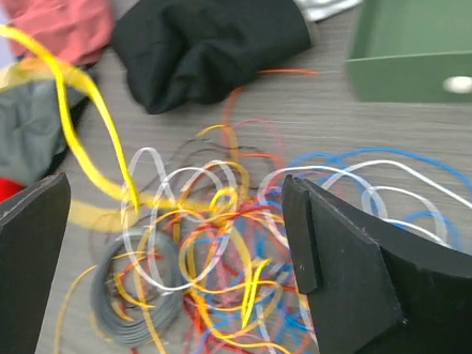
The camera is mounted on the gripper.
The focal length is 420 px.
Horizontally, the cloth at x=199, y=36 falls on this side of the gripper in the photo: right
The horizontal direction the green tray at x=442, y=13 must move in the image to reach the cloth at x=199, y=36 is left.
